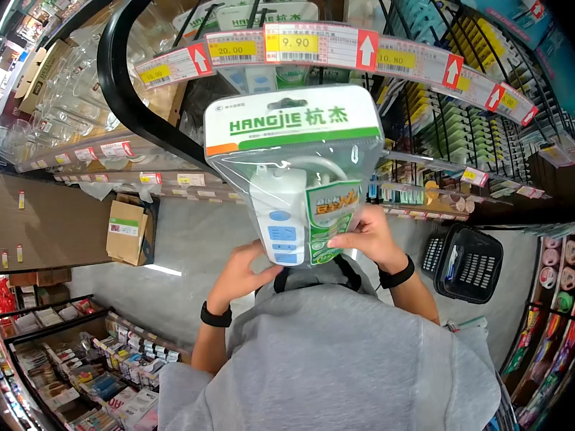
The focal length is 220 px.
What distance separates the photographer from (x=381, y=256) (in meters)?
0.268

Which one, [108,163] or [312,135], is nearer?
[312,135]

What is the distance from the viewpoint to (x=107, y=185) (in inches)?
31.53

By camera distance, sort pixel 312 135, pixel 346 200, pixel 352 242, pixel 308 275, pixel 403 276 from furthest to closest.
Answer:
1. pixel 308 275
2. pixel 403 276
3. pixel 352 242
4. pixel 346 200
5. pixel 312 135

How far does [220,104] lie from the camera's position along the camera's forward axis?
0.538ft

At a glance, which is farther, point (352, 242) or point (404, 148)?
point (404, 148)

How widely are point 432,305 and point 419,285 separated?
66mm

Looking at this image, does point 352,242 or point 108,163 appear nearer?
point 352,242

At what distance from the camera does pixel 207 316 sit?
13.29 inches

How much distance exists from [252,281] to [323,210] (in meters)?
0.194

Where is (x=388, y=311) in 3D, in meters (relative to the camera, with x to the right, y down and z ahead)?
(0.138, 0.130, 0.257)

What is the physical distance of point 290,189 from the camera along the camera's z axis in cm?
19.2

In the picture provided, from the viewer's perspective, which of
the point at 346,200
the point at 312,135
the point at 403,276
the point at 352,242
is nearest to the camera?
the point at 312,135

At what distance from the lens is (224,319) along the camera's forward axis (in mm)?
345

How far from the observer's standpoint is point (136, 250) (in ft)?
4.127

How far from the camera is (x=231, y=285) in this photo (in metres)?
0.324

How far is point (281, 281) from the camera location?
46.1cm

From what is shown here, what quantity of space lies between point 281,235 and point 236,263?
0.367 feet

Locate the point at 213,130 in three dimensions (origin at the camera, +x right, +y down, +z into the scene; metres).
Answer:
(-0.060, -0.070, 0.166)

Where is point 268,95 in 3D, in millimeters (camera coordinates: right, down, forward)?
(-14, -98, 162)

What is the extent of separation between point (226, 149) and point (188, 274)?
57.48 inches

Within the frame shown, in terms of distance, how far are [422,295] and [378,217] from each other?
0.603 ft

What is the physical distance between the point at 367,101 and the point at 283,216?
0.134 m
